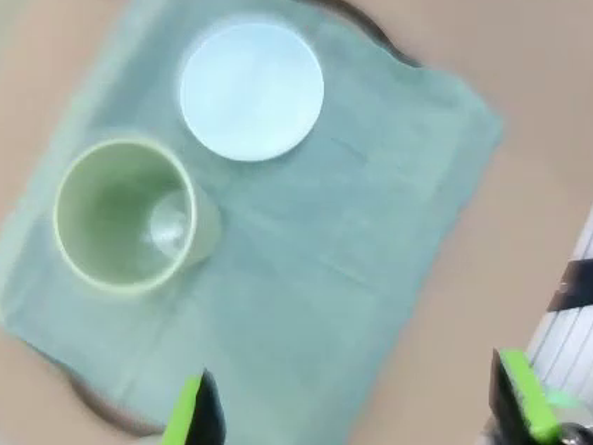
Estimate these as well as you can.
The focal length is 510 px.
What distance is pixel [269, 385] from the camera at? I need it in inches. Measured from the camera, pixel [269, 385] is 16.6 in away.
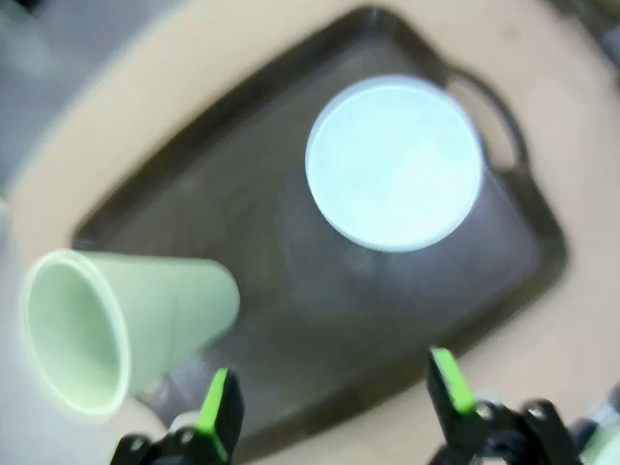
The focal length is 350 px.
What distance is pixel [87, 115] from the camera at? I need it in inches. Measured from the camera, pixel [87, 115] is 13.4 in away.
